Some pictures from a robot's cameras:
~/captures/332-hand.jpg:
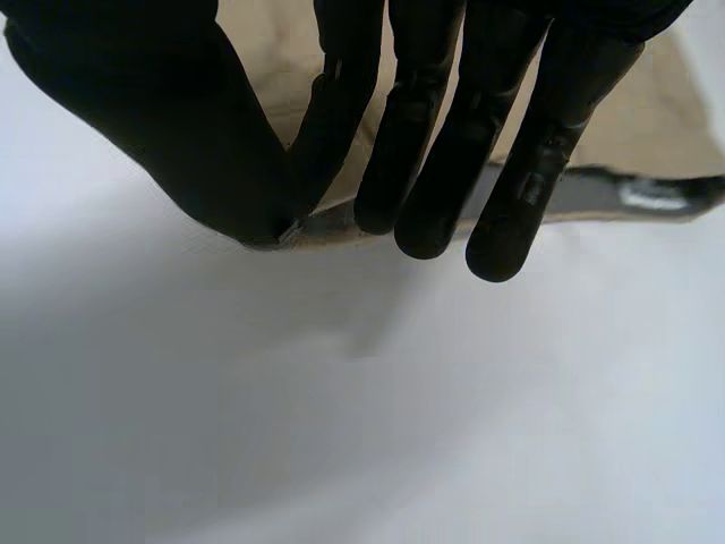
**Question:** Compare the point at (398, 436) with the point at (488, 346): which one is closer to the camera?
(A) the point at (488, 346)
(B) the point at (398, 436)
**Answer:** (B) the point at (398, 436)

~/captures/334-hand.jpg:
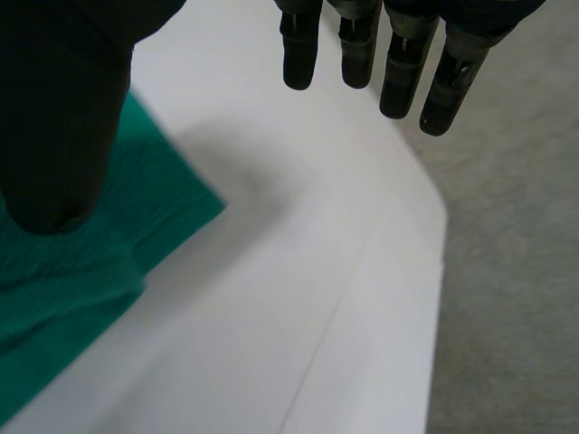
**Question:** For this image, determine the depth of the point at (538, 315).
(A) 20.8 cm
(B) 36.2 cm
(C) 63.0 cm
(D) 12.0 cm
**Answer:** (C) 63.0 cm

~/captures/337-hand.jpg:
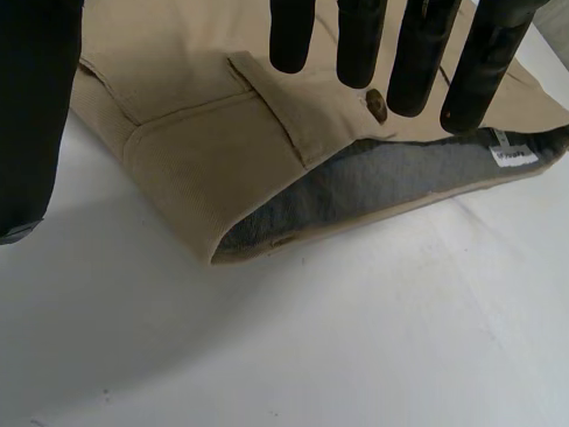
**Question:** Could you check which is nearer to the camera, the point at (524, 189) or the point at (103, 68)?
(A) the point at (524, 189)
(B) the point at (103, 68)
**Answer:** (B) the point at (103, 68)

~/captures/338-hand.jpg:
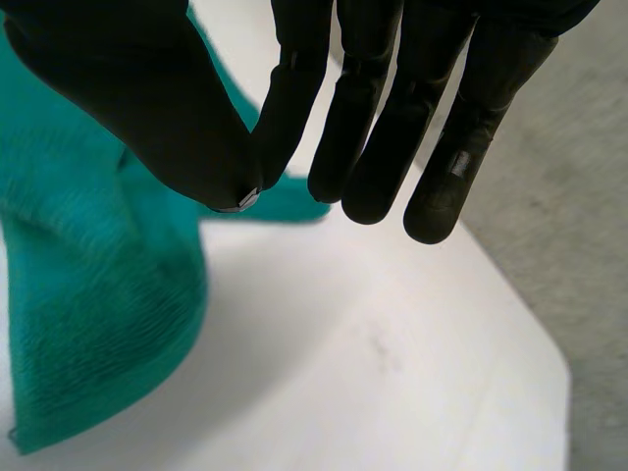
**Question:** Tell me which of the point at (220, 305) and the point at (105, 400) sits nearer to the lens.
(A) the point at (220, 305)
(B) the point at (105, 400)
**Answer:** (B) the point at (105, 400)

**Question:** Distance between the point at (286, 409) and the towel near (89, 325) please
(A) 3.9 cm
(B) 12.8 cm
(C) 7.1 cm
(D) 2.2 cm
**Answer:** (B) 12.8 cm

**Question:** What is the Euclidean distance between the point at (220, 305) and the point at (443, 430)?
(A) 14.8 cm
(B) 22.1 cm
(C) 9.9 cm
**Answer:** (B) 22.1 cm

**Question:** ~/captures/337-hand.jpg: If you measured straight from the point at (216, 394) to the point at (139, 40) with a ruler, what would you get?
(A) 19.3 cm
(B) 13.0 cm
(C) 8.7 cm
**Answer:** (B) 13.0 cm

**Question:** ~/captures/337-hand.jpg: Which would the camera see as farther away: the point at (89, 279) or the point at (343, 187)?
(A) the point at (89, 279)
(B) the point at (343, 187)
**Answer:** (B) the point at (343, 187)

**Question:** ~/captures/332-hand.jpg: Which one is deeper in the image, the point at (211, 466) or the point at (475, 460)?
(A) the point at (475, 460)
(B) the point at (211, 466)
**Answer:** (A) the point at (475, 460)

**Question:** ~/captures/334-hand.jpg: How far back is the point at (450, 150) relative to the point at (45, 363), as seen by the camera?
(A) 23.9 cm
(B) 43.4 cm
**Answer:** (B) 43.4 cm

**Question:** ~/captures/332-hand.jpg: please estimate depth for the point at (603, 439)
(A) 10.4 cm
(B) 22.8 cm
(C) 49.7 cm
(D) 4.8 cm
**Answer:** (B) 22.8 cm

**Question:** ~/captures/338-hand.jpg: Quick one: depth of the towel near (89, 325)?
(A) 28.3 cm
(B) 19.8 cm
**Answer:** (B) 19.8 cm

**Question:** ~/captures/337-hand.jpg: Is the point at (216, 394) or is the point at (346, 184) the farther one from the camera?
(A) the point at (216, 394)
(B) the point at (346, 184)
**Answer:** (B) the point at (346, 184)

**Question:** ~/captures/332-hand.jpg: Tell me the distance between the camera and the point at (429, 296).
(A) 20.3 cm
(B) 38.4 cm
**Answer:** (A) 20.3 cm

